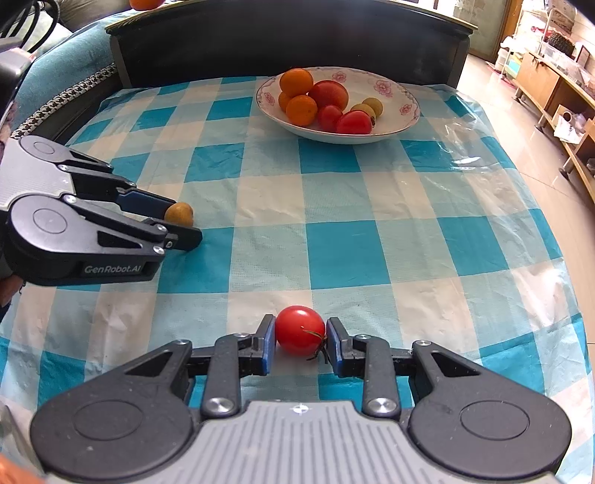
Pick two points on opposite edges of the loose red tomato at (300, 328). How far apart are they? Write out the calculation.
Actual span ≈ 2.6 cm
Edge pixels: (295, 356), (304, 306)
Apparent span = sqrt((304 - 295)^2 + (356 - 306)^2) = 51 px
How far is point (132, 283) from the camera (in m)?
0.18
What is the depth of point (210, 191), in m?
0.22
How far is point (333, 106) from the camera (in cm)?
24.1
